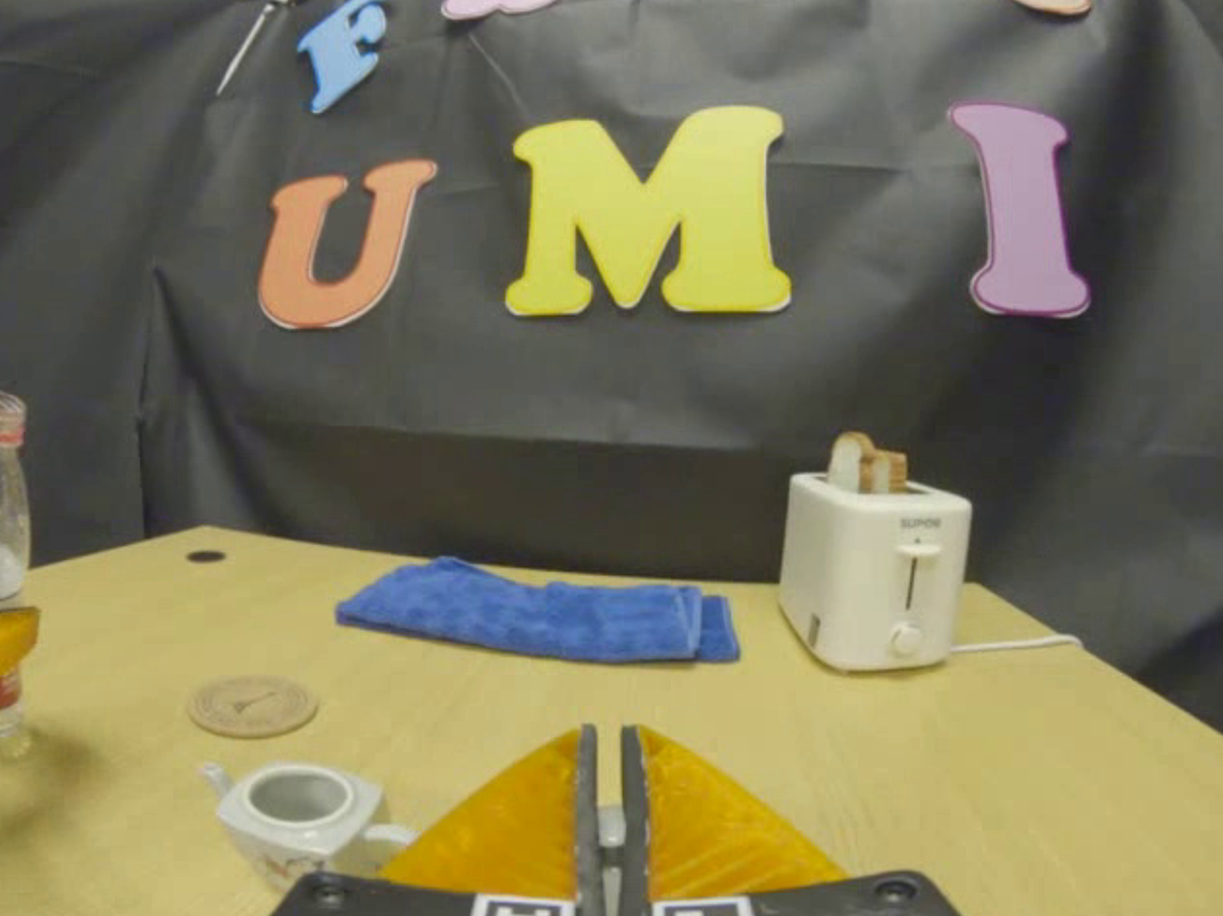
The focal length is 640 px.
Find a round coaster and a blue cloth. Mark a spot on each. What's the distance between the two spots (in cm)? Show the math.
Round coaster: pixel (249, 706), depth ≈ 37.7 cm
Blue cloth: pixel (440, 599), depth ≈ 60.1 cm
Offset across the image ≈ 10.5 cm
Depth offset = 60.1 - 37.7 = 22.4 cm
Total distance = √(offset across the image² + depth offset²) = √(10.5² + 22.4²) = 24.7 cm
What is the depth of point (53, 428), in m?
0.783
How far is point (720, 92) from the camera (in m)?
0.657
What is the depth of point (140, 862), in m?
0.195
